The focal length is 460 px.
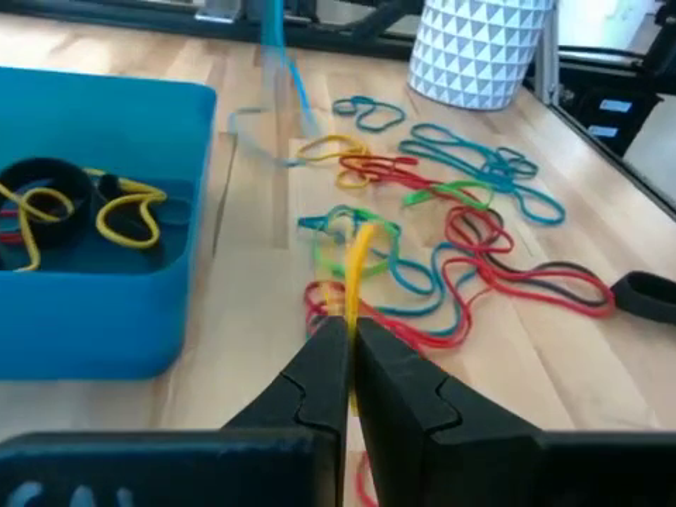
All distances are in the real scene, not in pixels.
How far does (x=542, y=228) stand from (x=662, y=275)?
0.08m

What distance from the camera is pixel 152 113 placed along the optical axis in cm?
28.8

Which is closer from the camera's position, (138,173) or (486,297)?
(486,297)

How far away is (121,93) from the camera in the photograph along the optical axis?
0.28 meters

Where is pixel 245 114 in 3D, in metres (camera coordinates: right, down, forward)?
(-0.087, -0.129, 0.421)

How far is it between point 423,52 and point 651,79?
399mm

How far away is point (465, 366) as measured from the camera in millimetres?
229

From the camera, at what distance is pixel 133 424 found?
0.17 metres

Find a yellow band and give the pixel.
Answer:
[355, 268]

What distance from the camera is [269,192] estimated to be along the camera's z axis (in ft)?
1.06

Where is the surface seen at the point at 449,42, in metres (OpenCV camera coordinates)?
(0.117, -0.221, 0.487)

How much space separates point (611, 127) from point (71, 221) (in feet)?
2.48

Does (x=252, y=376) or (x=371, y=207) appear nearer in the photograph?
(x=252, y=376)

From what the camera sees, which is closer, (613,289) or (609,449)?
(609,449)

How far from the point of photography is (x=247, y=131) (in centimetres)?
39.4

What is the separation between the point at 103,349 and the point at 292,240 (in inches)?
5.44

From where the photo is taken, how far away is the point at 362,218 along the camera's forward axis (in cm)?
31.6

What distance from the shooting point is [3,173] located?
22.5 cm
